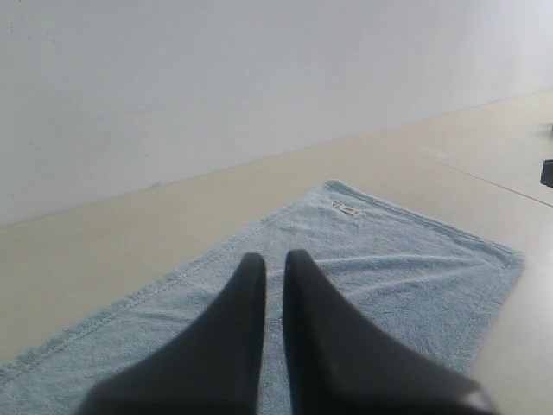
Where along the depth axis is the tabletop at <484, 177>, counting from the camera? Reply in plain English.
It's 86.3 centimeters away.
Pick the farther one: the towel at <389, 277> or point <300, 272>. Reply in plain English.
The more distant is the towel at <389, 277>.
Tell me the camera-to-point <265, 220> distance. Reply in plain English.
Approximately 68.7 centimeters.
